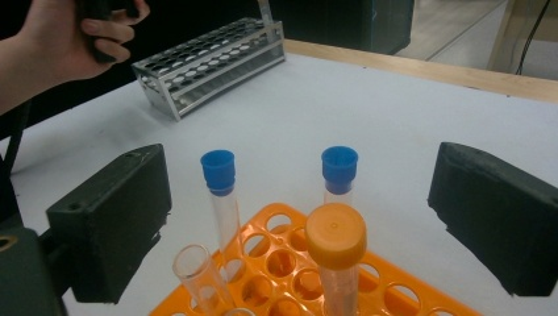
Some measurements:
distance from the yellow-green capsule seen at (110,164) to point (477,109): no yellow-green capsule in this image
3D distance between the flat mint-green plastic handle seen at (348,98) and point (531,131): no flat mint-green plastic handle visible
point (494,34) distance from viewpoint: 208.0 cm
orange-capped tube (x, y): (336,253)
